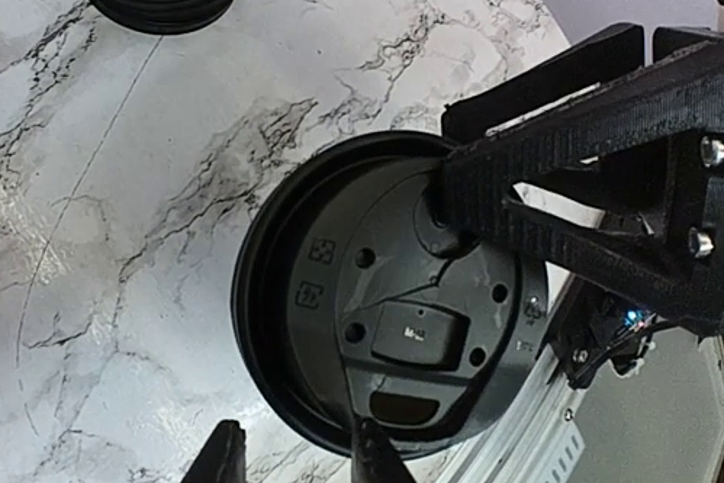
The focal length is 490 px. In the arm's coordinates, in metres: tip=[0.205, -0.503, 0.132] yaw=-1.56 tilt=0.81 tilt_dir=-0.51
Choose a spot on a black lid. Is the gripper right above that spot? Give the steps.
Black lid: pixel (401, 319)
Where the gripper would land: (171, 373)
Error right in the picture ≈ 0.027 m
Error up in the picture ≈ 0.025 m
Picture right, in the arm's axes = (cos(yaw), sin(yaw)) = (cos(-1.56), sin(-1.56)) = (0.011, -1.000)
Picture up, in the arm's axes = (-sin(yaw), cos(yaw)) = (1.000, 0.011)
Move = error right × picture right + error up × picture up = 0.027 × (0.011, -1.000) + 0.025 × (1.000, 0.011) = (0.025, -0.027) m
New position = tip + move = (0.205, -0.503) + (0.025, -0.027) = (0.230, -0.530) m
Distance to move = √(0.025² + (-0.027)²) = 0.037 m
Lined up (within 0.02 m)? 0.037 ≥ 0.02, so no
